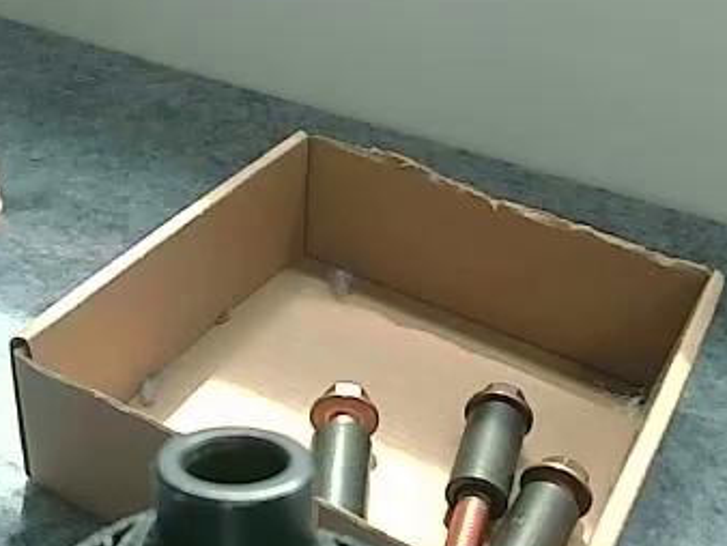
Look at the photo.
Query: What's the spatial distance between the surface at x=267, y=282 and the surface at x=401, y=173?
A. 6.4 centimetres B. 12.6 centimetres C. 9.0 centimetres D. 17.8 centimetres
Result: A. 6.4 centimetres
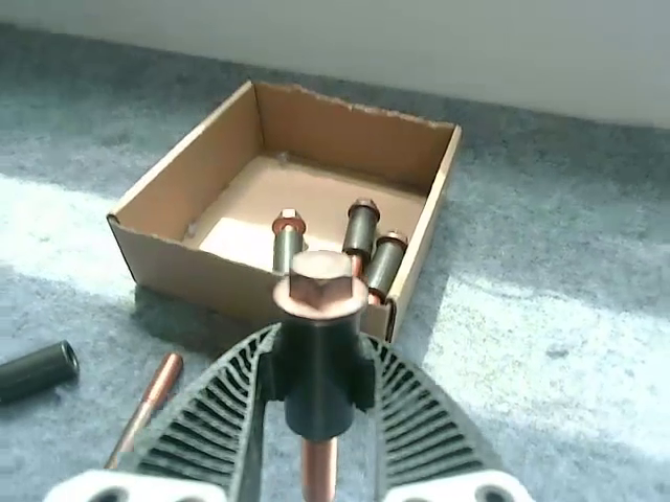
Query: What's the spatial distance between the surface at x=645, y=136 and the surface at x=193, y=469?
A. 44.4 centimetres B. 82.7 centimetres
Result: A. 44.4 centimetres
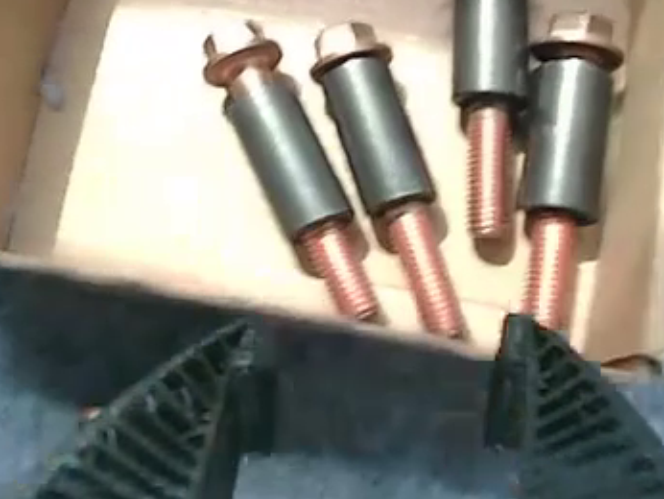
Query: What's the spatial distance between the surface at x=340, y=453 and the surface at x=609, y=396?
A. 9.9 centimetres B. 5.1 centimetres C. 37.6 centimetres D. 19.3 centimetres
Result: A. 9.9 centimetres
